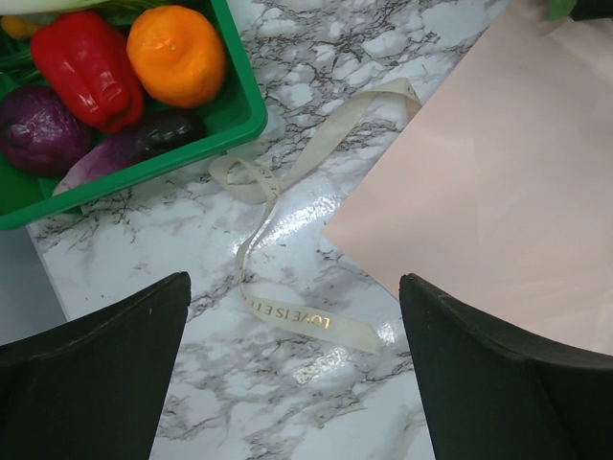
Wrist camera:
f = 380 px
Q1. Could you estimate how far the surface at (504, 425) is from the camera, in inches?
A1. 2.8 inches

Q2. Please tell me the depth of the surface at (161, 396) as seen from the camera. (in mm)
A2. 122 millimeters

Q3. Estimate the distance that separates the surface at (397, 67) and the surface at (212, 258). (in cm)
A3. 24.6 centimeters

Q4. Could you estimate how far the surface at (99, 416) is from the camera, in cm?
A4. 8.6 centimeters

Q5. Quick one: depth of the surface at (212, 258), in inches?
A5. 13.8 inches

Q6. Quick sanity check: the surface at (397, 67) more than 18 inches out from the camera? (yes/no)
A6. no

